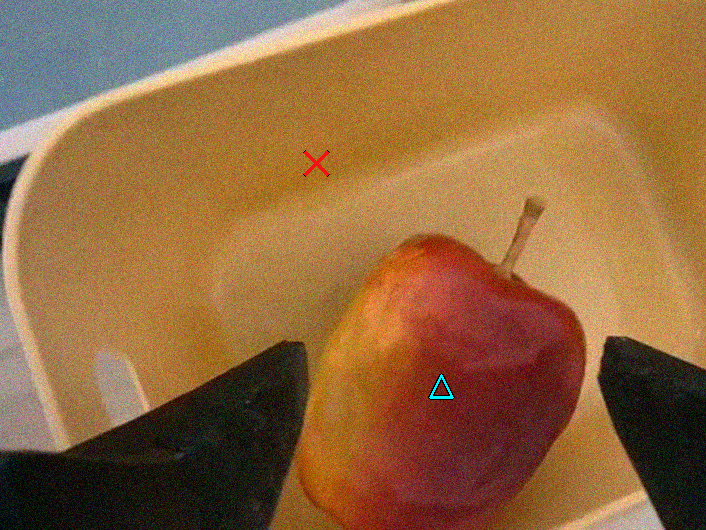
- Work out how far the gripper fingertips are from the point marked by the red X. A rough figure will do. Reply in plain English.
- My estimate: 9 cm.
